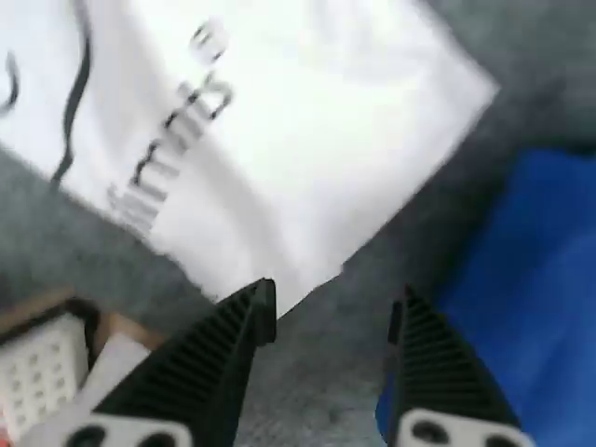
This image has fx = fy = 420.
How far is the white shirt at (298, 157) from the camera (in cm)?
17.8
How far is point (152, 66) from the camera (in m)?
0.164
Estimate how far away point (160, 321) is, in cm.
20.1
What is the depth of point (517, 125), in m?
0.189
